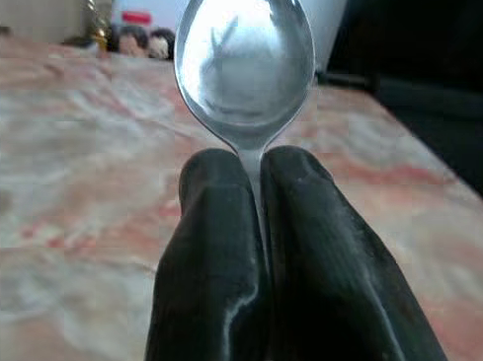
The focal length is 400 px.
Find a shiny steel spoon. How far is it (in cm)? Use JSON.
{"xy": [244, 44], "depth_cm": 11.9}
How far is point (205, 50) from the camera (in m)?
0.118
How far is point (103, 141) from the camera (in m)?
0.452
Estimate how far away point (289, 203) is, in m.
0.074
